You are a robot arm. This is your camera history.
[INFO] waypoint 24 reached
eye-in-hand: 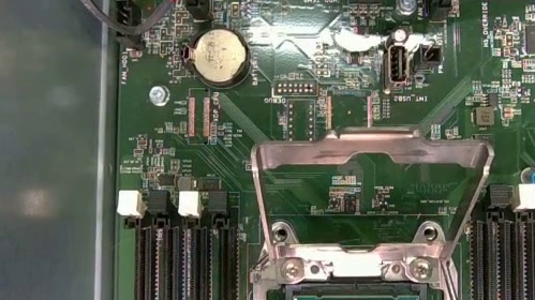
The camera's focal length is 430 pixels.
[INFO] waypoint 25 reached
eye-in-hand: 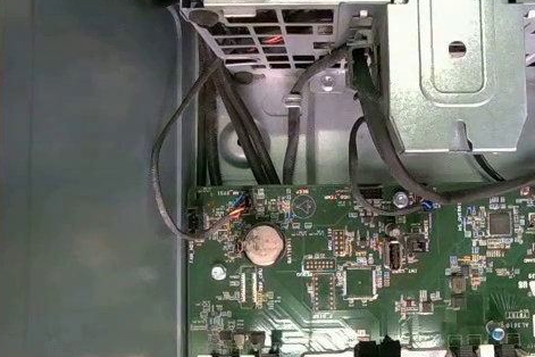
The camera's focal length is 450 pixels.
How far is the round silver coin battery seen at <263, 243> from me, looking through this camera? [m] 0.226 m
